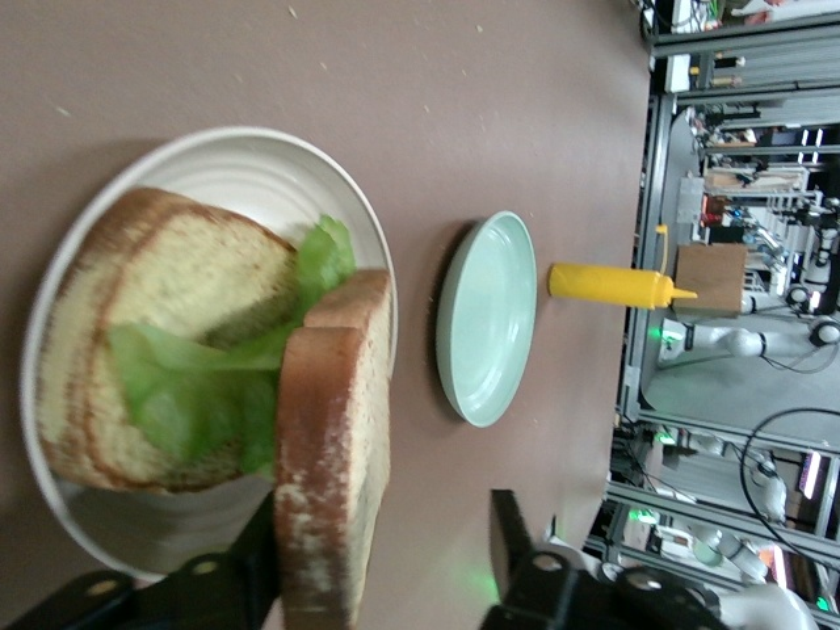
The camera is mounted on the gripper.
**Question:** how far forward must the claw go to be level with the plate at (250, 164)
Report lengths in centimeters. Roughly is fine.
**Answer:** In the gripper's forward direction, the gap from the tips to the plate at (250, 164) measures 7 cm.

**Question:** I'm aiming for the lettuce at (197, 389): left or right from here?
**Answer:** To line up with the lettuce at (197, 389), the gripper must shift left.

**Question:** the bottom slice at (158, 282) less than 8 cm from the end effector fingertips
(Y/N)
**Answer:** N.

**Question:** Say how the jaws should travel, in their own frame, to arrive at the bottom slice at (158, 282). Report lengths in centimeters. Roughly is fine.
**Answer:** The fingertips will meet the bottom slice at (158, 282) after a gripper-frame move of 8 cm left, 7 cm up and 1 cm forward.

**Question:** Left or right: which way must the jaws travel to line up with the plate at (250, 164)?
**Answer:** The side of the gripper that the plate at (250, 164) is on is the left.

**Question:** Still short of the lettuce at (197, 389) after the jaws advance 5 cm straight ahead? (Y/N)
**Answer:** N.

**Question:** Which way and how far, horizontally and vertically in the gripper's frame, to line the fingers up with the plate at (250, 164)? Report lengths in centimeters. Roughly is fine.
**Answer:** The alignment correction needed for the plate at (250, 164) in the gripper frame is 7 cm left and 12 cm up.

